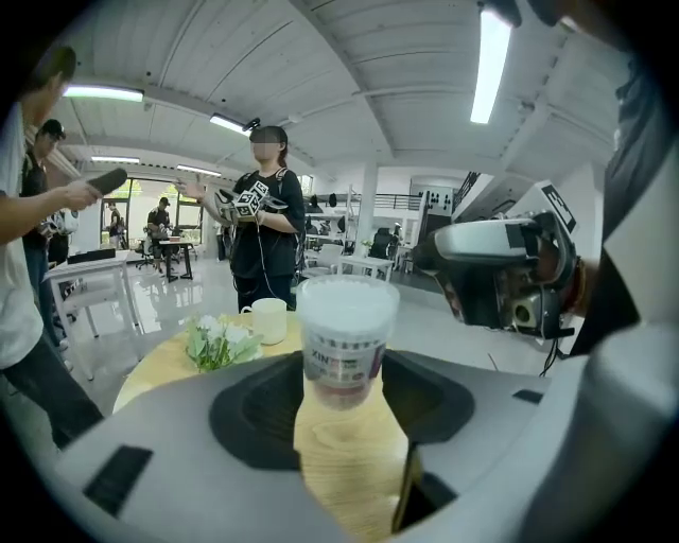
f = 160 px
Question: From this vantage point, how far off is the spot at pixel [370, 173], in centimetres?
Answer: The spot at pixel [370, 173] sits about 282.9 cm away.

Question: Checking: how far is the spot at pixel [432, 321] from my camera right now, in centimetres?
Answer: 218.1 cm, roughly.

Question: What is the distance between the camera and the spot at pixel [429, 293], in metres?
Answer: It's about 2.843 m away.

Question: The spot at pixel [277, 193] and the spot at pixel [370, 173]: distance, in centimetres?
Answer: About 282.3 cm, straight-line.

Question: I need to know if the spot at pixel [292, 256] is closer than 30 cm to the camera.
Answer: No.

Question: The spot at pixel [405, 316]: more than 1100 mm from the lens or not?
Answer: Yes.

